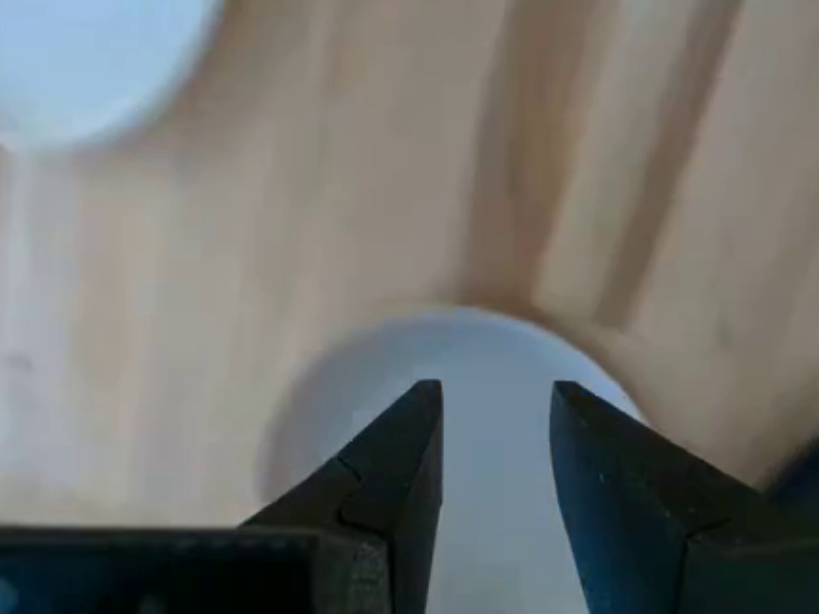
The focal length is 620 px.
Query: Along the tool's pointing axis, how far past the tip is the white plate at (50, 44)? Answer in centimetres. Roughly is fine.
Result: About 21 cm.
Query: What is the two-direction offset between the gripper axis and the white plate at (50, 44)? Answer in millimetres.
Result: Left 196 mm, up 72 mm.
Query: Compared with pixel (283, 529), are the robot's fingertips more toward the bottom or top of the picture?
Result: Top.
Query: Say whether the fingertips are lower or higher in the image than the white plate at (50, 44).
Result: Lower.
